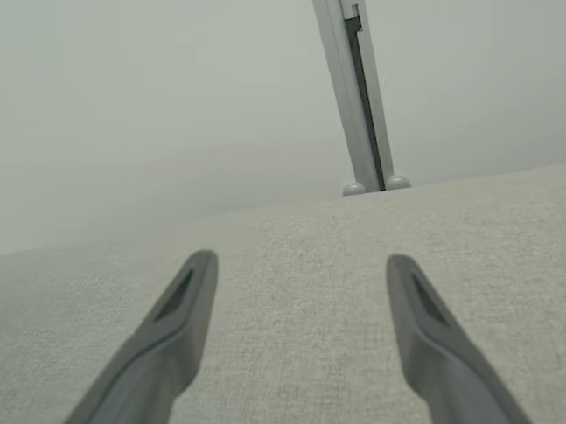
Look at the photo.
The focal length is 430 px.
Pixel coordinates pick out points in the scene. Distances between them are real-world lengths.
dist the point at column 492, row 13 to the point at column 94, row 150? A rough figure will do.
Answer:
about 69 cm
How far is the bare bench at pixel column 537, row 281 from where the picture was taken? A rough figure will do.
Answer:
about 23 cm
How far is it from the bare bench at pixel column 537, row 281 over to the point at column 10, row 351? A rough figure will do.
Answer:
about 38 cm
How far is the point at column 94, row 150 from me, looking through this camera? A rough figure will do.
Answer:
about 82 cm
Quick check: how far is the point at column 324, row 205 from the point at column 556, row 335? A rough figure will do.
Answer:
about 25 cm
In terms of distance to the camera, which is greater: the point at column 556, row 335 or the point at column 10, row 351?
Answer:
the point at column 10, row 351
